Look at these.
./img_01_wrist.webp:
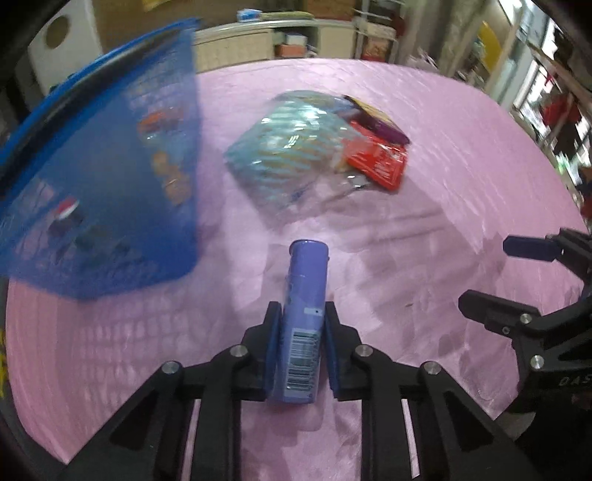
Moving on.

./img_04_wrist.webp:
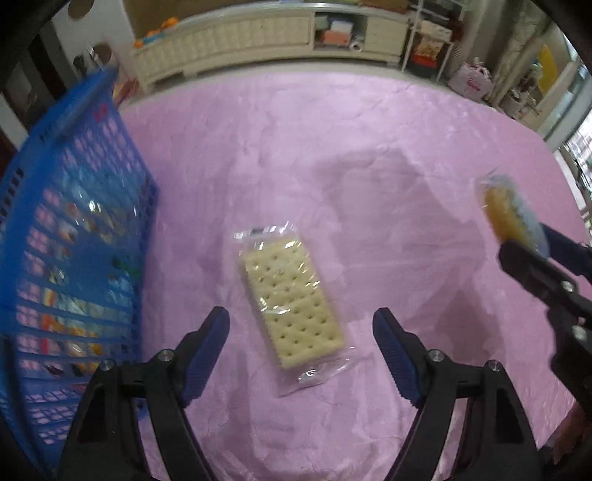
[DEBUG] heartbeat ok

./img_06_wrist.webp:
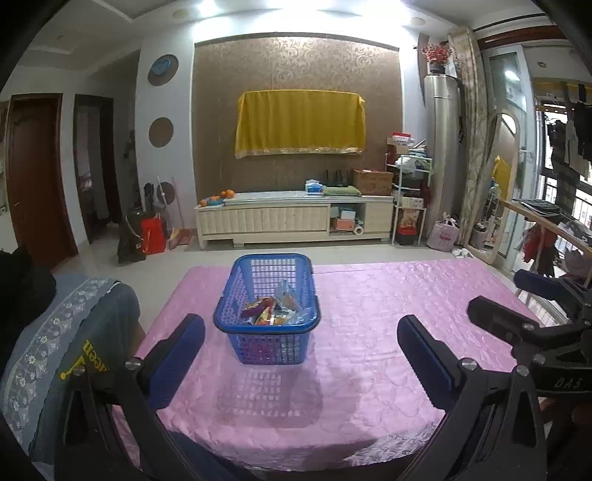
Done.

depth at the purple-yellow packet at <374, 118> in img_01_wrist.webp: 17.1 cm
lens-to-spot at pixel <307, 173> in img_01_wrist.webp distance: 15.3 cm
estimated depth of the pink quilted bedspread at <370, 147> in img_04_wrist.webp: 17.6 cm
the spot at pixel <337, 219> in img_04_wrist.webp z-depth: 15.0 cm
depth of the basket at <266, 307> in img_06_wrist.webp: 48.6 cm
